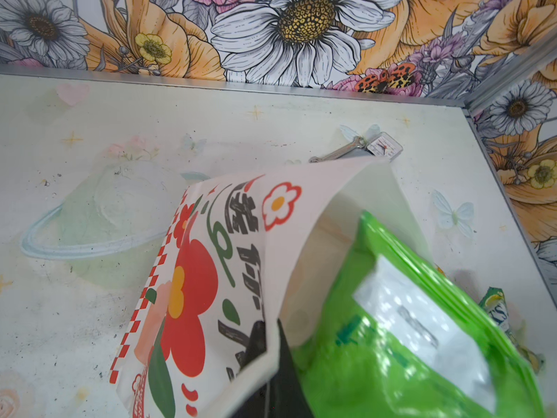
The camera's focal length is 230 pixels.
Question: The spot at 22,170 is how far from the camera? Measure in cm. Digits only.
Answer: 34.2

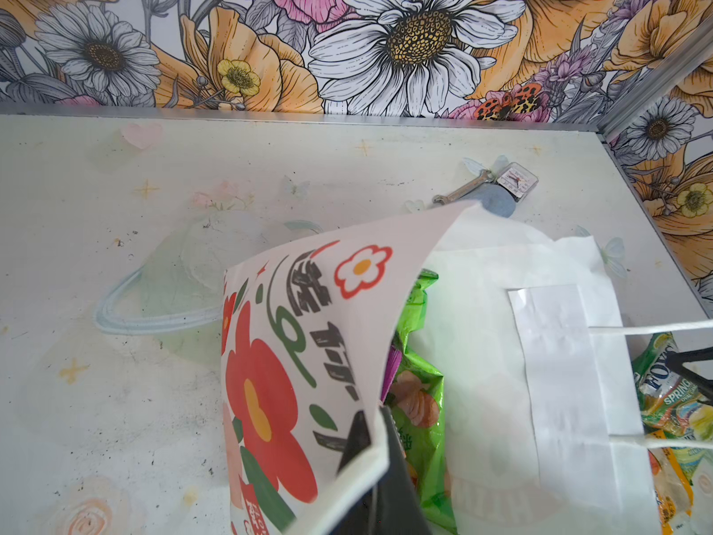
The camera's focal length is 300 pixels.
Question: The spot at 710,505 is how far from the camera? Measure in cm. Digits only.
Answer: 39.0

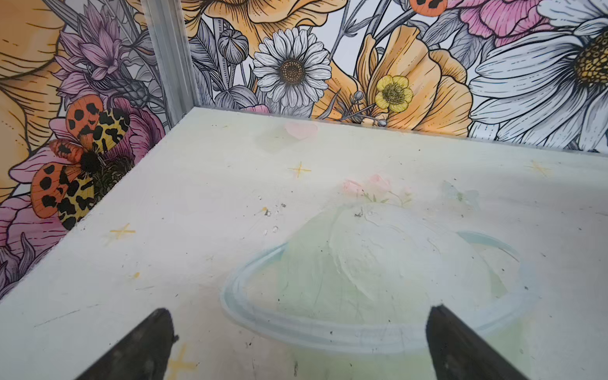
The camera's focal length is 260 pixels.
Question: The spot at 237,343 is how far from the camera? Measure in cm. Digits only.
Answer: 19.3

